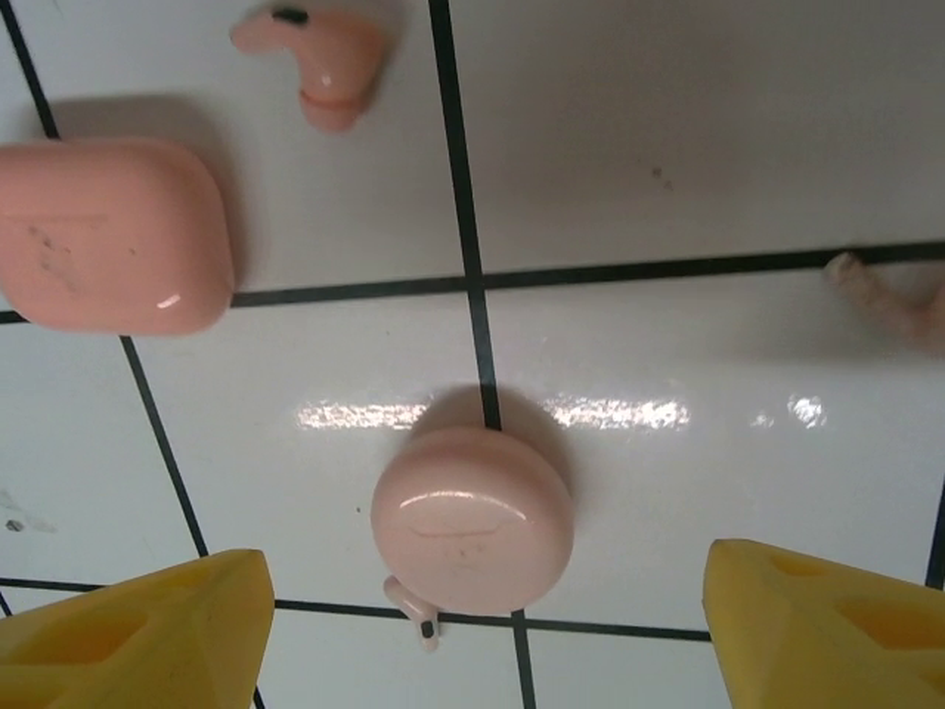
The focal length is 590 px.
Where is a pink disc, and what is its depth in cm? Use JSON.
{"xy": [473, 510], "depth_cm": 13.0}
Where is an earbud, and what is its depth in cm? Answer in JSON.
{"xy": [318, 59], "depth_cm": 10.7}
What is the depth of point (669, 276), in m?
0.12
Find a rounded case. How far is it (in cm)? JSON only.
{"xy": [111, 228], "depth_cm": 12.1}
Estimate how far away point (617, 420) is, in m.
0.14
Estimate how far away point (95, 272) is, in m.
0.13
